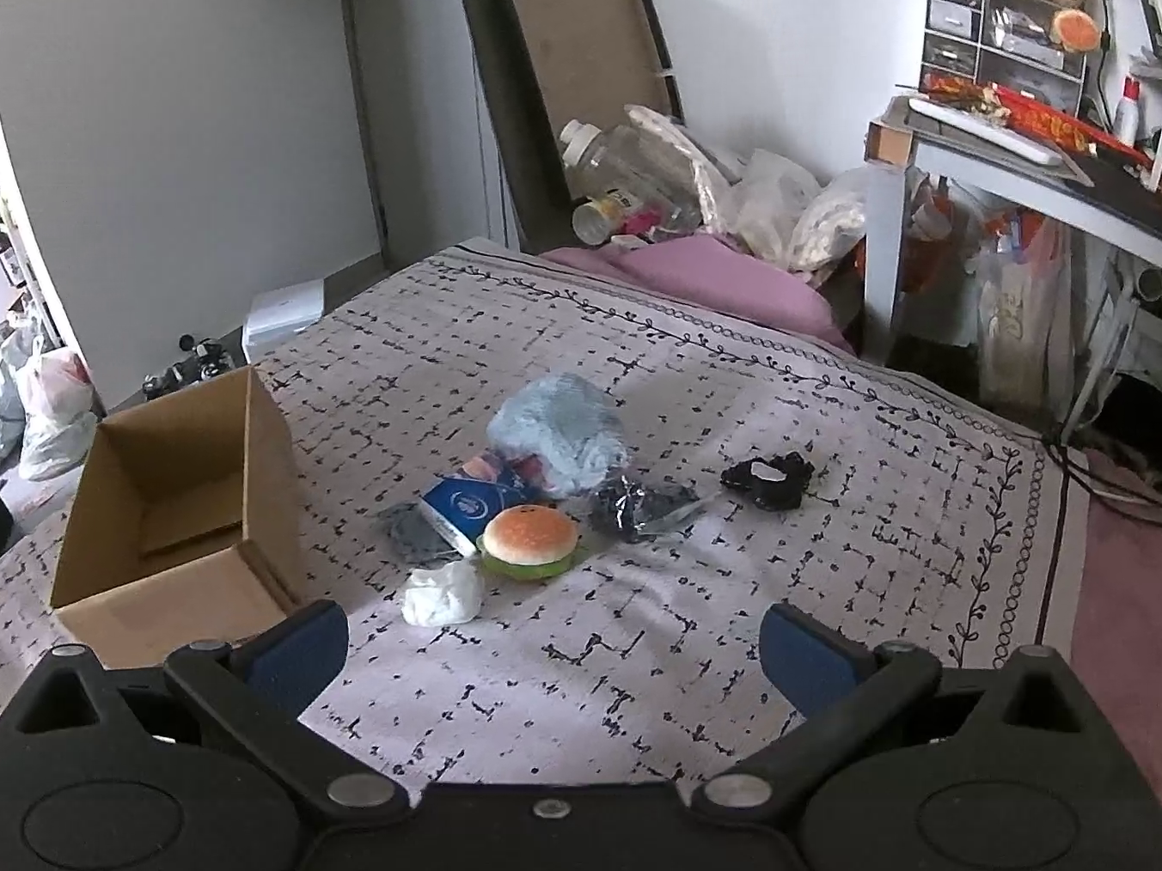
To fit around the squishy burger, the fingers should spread 6.1 cm.
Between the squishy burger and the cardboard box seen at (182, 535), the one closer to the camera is the squishy burger.
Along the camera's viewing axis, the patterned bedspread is 40.4 cm out.
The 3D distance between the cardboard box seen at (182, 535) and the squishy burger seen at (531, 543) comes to 29.7 cm.
